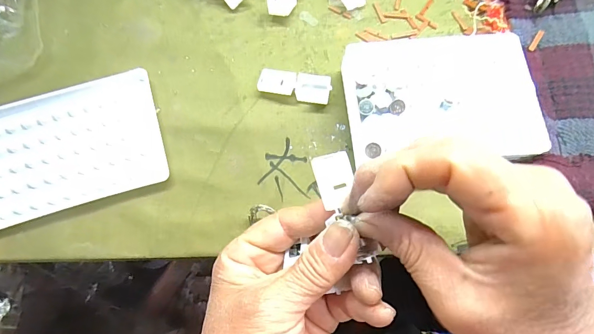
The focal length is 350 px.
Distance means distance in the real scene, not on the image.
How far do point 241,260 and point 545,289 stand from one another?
0.13 metres

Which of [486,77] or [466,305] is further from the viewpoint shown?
[486,77]

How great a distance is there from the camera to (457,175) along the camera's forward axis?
12.4 centimetres

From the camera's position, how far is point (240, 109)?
0.908 feet

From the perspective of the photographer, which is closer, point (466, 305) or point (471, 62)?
point (466, 305)

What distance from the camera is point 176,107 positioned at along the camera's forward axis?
0.915 feet

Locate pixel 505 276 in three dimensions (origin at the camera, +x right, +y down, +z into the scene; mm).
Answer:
(77, 40, 131)

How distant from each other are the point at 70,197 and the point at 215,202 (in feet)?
0.34

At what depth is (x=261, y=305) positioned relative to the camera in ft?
0.51

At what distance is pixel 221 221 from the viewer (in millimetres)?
254

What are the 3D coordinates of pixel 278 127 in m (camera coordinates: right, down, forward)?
(-0.014, -0.030, 0.273)

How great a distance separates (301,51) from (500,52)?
0.496 ft

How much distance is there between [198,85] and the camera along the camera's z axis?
284mm

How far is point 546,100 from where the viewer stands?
0.874 feet

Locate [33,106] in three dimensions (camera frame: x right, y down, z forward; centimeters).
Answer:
(-20.7, -4.7, 27.8)

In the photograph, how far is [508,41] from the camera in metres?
0.27

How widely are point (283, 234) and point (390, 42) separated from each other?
0.577 ft

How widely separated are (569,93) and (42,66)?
414 mm

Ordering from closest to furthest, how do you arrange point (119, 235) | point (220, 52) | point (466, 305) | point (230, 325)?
point (466, 305) → point (230, 325) → point (119, 235) → point (220, 52)

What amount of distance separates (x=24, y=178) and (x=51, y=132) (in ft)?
0.13

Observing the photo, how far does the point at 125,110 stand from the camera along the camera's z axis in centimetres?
27.3

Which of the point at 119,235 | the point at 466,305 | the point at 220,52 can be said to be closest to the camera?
the point at 466,305

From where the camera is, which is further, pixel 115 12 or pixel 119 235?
pixel 115 12
